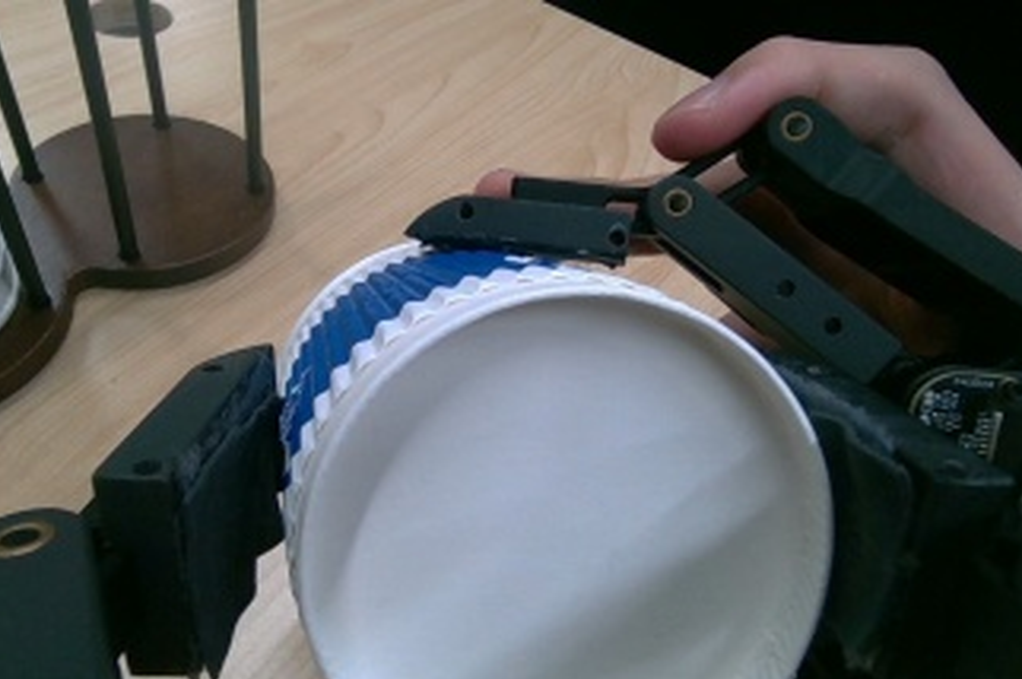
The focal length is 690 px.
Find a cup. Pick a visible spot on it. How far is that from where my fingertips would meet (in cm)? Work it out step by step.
Where the fingertips would meet: at (499, 393), depth: about 11.2 cm
Cup: at (557, 493), depth: about 7.8 cm
Forward = object depth - fingertip depth = 7.8 - 11.2 = -3.4 cm
Right of the fingertips: about 0.4 cm
Down from the fingertips: about 1.1 cm
Total distance = sqrt(forward^2 + right^2 + down^2) = sqrt((-3.4)^2 + 0.4^2 + 1.1^2) = 3.6 cm
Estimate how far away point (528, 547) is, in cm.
7.9
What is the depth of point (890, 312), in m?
0.13
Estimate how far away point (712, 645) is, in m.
0.08
